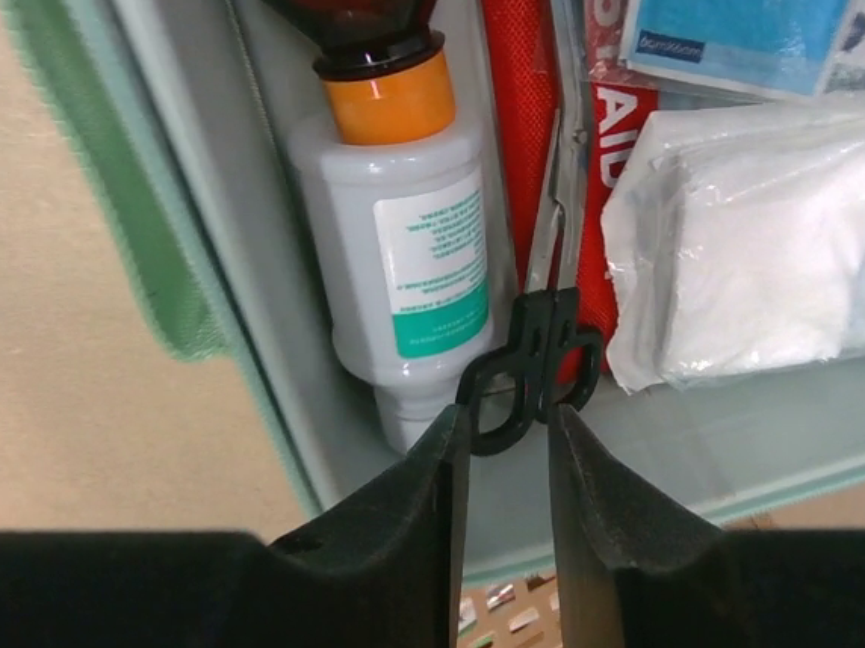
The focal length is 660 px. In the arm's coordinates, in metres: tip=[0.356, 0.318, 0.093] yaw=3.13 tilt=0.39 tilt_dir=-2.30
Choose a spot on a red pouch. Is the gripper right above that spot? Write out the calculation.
Red pouch: pixel (513, 124)
Where the gripper would land: (478, 337)
Gap right in the picture ≈ 0.015 m
Gap up in the picture ≈ 0.048 m
Picture right, in the arm's axes = (cos(yaw), sin(yaw)) = (cos(3.13), sin(3.13)) = (-1.000, 0.012)
Picture up, in the arm's axes = (-sin(yaw), cos(yaw)) = (-0.012, -1.000)
Move = gap right × picture right + gap up × picture up = 0.015 × (-1.000, 0.012) + 0.048 × (-0.012, -1.000) = (-0.016, -0.048) m
Target = tip + move = (0.356, 0.318) + (-0.016, -0.048) = (0.340, 0.270) m
Distance to move = √((-0.016)² + (-0.048)²) = 0.051 m
Lined up (within 0.02 m)? 0.051 ≥ 0.02, so no
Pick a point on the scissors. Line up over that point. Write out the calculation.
Scissors: pixel (536, 358)
Where the gripper would land: (478, 337)
Gap right in the picture ≈ 0.017 m
Gap up in the picture ≈ -0.015 m
Picture right, in the arm's axes = (cos(yaw), sin(yaw)) = (cos(3.13), sin(3.13)) = (-1.000, 0.012)
Picture up, in the arm's axes = (-sin(yaw), cos(yaw)) = (-0.012, -1.000)
Move = gap right × picture right + gap up × picture up = 0.017 × (-1.000, 0.012) + (-0.015) × (-0.012, -1.000) = (-0.017, 0.015) m
Target = tip + move = (0.356, 0.318) + (-0.017, 0.015) = (0.339, 0.333) m
Distance to move = √((-0.017)² + 0.015²) = 0.023 m
Lined up already (within 0.02 m)? 0.023 ≥ 0.02, so no
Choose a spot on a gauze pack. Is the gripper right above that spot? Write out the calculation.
Gauze pack: pixel (770, 253)
Where the gripper would land: (478, 337)
Gap right in the picture ≈ 0.083 m
Gap up in the picture ≈ 0.015 m
Picture right, in the arm's axes = (cos(yaw), sin(yaw)) = (cos(3.13), sin(3.13)) = (-1.000, 0.012)
Picture up, in the arm's axes = (-sin(yaw), cos(yaw)) = (-0.012, -1.000)
Move = gap right × picture right + gap up × picture up = 0.083 × (-1.000, 0.012) + 0.015 × (-0.012, -1.000) = (-0.083, -0.014) m
Target = tip + move = (0.356, 0.318) + (-0.083, -0.014) = (0.273, 0.304) m
Distance to move = √((-0.083)² + (-0.014)²) = 0.084 m
Lined up (within 0.02 m)? 0.084 ≥ 0.02, so no
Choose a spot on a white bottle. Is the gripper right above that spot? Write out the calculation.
White bottle: pixel (415, 275)
Where the gripper would land: (478, 337)
Gap right in the picture ≈ -0.016 m
Gap up in the picture ≈ 0.023 m
Picture right, in the arm's axes = (cos(yaw), sin(yaw)) = (cos(3.13), sin(3.13)) = (-1.000, 0.012)
Picture up, in the arm's axes = (-sin(yaw), cos(yaw)) = (-0.012, -1.000)
Move = gap right × picture right + gap up × picture up = -0.016 × (-1.000, 0.012) + 0.023 × (-0.012, -1.000) = (0.016, -0.023) m
Target = tip + move = (0.356, 0.318) + (0.016, -0.023) = (0.372, 0.295) m
Distance to move = √(0.016² + (-0.023)²) = 0.028 m
Lined up (within 0.02 m)? 0.028 ≥ 0.02, so no
